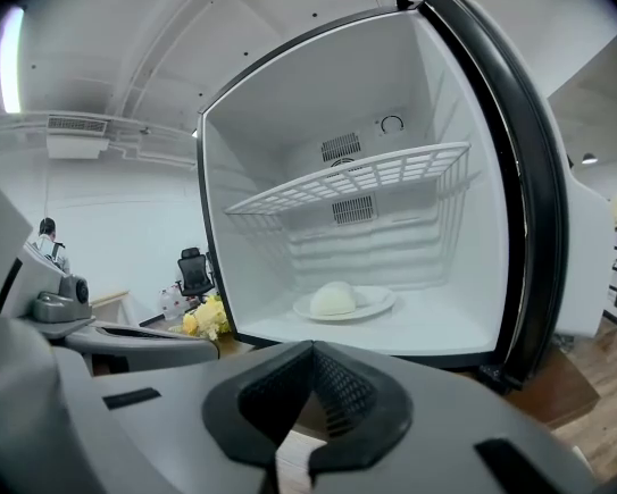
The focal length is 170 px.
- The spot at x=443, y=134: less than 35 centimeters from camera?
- Yes
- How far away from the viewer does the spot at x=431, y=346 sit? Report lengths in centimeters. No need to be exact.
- Somewhere near 15 centimeters.
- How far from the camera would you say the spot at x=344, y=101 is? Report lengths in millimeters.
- The camera is 283 millimeters from the spot at x=344, y=101.
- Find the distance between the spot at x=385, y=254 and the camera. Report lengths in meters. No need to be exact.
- The spot at x=385, y=254 sits about 0.35 meters away.
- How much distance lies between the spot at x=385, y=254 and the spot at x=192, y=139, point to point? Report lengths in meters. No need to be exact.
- It comes to 4.58 meters.
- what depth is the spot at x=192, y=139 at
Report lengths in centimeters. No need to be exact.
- The depth is 311 centimeters.
